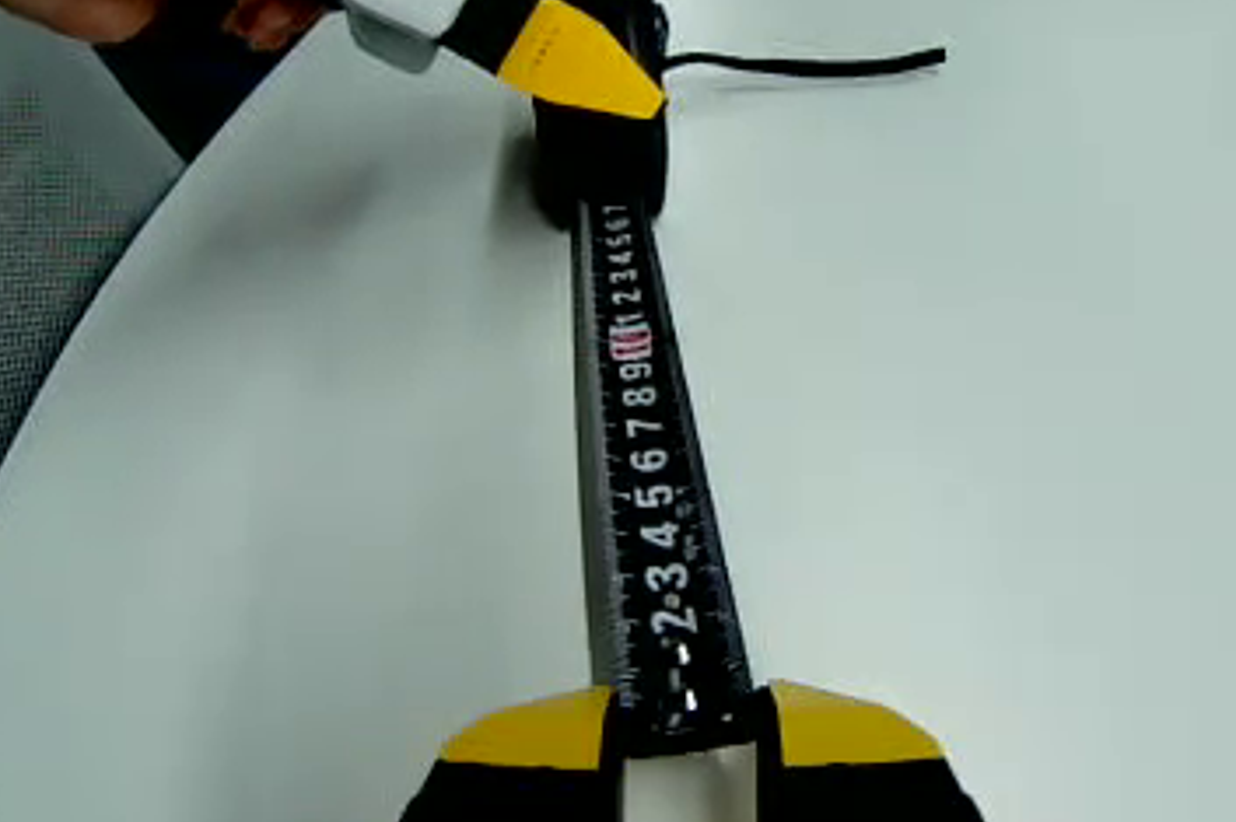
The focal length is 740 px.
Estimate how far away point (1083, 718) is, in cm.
12.1
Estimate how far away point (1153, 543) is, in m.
0.15
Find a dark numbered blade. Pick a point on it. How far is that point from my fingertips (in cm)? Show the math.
Where the fingertips would meet: at (720, 677), depth ≈ 12.5 cm
Dark numbered blade: at (667, 631), depth ≈ 12.3 cm
Forward = object depth - fingertip depth = 12.3 - 12.5 = -0.2 cm
Right of the fingertips ≈ -1.0 cm
Down from the fingertips ≈ -1.0 cm
Distance = √(forward² + right² + down²) = √((-0.2)² + (-1.0)² + (-1.0)²) = 1.4 cm
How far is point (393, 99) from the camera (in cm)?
36.3
